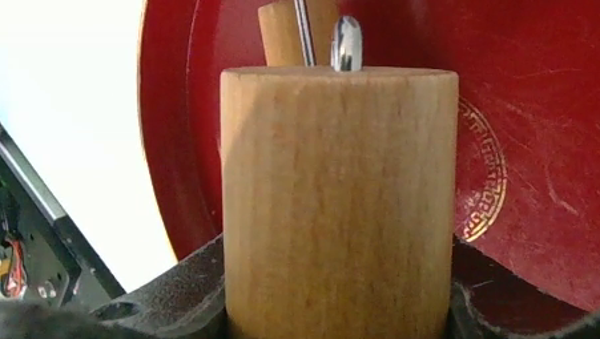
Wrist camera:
Operator: Distance of the spot at pixel [369, 120] from the lens? Answer in mm. Reply in plain English.
Robot: The spot at pixel [369, 120] sits 71 mm from the camera.
Operator: How far is the spot at pixel [290, 298] from where the picture was taken? Answer in mm. Reply in plain English.
Robot: The image puts the spot at pixel [290, 298] at a depth of 76 mm.
Operator: Tell me the distance from the camera to the spot at pixel [29, 177]. Answer in mm. Reply in plain English.
Robot: The scene depth at the spot at pixel [29, 177] is 458 mm.
Operator: Find the real distance, not the image one, between the spot at pixel [250, 49] and the spot at pixel [591, 55]. Answer in mm. Reply in plain English.
Robot: Measured point to point, the spot at pixel [250, 49] and the spot at pixel [591, 55] are 153 mm apart.
